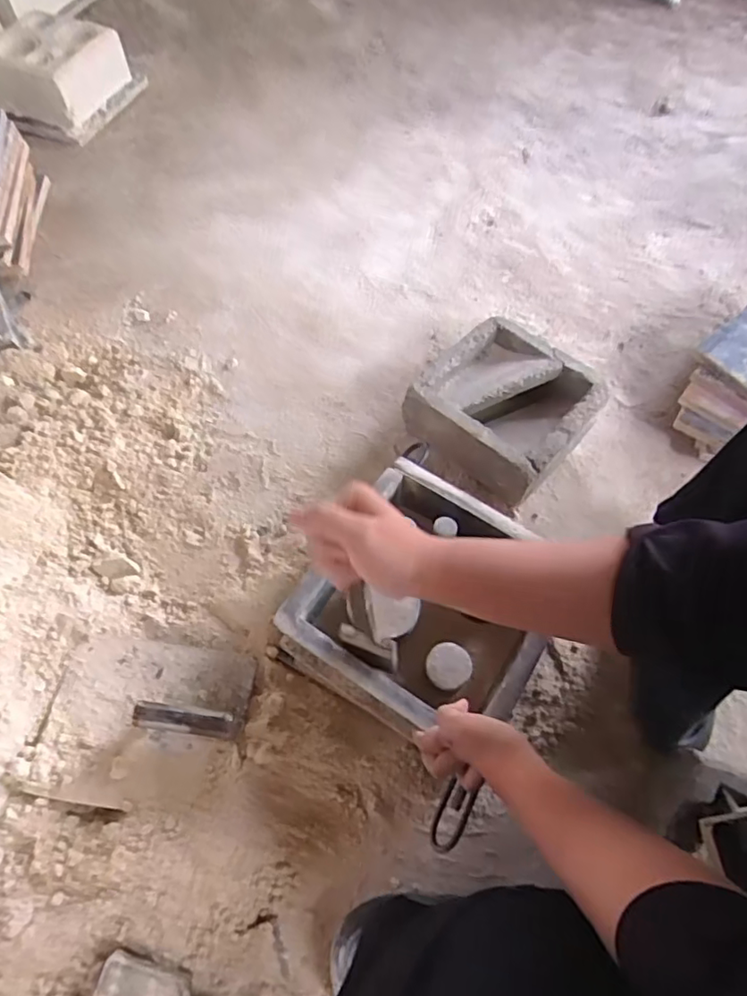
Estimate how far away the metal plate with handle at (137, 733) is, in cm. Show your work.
Opposite edges: (40, 724), (243, 722)
True span ≈ 21.0 cm
Apparent span = √((243 − 40)² + (724 − 722)²) = 203 px
Focal length ≈ 570 px
Distance = focal length × true span / apparent span = 570 × 21.0 / 203 = 59.0 cm
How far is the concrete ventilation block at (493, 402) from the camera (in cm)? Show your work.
Opposite edges: (437, 356), (569, 454)
True span ≈ 22.4 cm
Apparent span = √((569 − 437)² + (454 − 356)²) = 164 px
Distance = focal length × true span / apparent span = 570 × 22.4 / 164 = 77.9 cm
